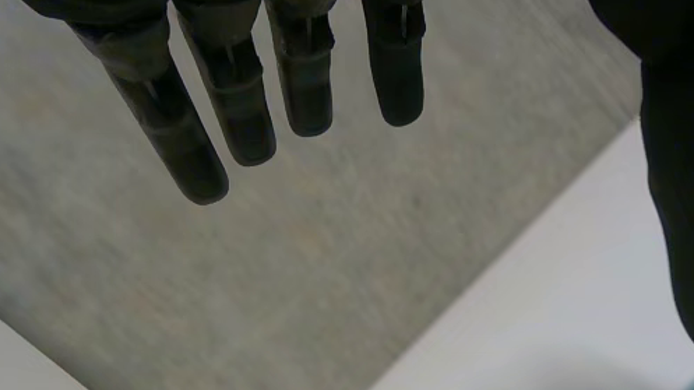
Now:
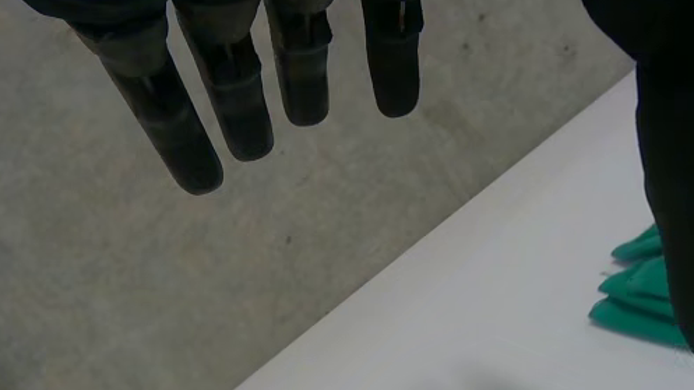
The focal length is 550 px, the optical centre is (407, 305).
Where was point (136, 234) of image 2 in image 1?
[245, 218]
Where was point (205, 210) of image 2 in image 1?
[316, 183]
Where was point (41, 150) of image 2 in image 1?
[136, 136]
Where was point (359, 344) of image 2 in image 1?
[532, 312]
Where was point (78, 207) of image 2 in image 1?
[182, 195]
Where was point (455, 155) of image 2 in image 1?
[606, 71]
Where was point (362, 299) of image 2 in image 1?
[513, 262]
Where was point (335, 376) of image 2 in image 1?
[511, 355]
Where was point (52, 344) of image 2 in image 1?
[173, 353]
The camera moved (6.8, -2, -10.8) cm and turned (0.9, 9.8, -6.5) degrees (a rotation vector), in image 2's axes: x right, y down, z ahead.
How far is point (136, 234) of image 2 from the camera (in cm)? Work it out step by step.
Same point in image 1: (245, 218)
Lens distortion: small
Without the rotation = (245, 218) rotated by (-0.9, -9.8, 6.5) degrees = (149, 197)
Disparity in y = 197 − 234 = -37 px
Pixels from centre = 197 − 305 = -108 px
Depth = (focal length × move down − pixels from centre × move ahead) / disparity = (550 × (-2) − (-108) × (-10.8)) / (-37) = (-1100 − 1166.4) / (-37) = -2266.4 / (-37) = 61.3 cm
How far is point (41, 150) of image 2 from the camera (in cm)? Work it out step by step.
Same point in image 1: (136, 136)
Lens distortion: small
Without the rotation = (136, 136) rotated by (-0.9, -9.8, 6.5) degrees = (33, 90)
Disparity in y = 90 − 150 = -60 px
Pixels from centre = 90 − 305 = -215 px
Depth = (focal length × move down − pixels from centre × move ahead) / disparity = (550 × (-2) − (-215) × (-10.8)) / (-60) = (-1100 − 2322) / (-60) = -3422 / (-60) = 57.0 cm
